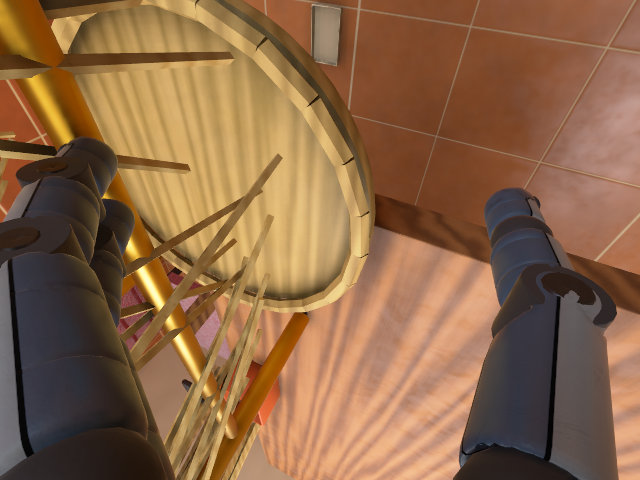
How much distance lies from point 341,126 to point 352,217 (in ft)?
0.232

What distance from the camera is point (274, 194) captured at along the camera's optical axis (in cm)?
32.4

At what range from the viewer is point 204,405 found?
0.930 feet

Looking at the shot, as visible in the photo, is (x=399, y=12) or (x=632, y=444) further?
(x=399, y=12)

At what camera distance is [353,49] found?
39.48 inches

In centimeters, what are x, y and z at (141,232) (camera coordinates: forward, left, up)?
(15.5, 8.2, 0.3)

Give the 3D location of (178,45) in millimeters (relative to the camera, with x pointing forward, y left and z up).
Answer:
(261, 109, 150)

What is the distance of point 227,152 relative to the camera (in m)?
0.314

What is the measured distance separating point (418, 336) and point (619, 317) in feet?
0.645

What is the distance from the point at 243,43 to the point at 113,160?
14.7 centimetres

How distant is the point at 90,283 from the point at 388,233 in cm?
29.0

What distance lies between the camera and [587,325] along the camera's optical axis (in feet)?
0.231

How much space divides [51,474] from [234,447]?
1.350ft

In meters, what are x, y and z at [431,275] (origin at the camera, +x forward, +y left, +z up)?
(0.343, -0.113, -0.036)

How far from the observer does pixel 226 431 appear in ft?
1.191

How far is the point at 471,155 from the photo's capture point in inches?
41.58

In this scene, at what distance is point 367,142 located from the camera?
118.3 centimetres

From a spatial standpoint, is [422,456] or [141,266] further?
[422,456]

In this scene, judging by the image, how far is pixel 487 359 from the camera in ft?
0.237

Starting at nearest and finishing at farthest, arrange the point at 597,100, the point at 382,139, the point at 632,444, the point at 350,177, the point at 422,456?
the point at 350,177
the point at 632,444
the point at 422,456
the point at 597,100
the point at 382,139

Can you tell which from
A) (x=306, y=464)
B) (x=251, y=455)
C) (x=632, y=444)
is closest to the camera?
(x=632, y=444)

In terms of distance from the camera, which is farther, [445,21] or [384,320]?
[445,21]

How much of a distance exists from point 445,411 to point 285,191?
16.98 inches
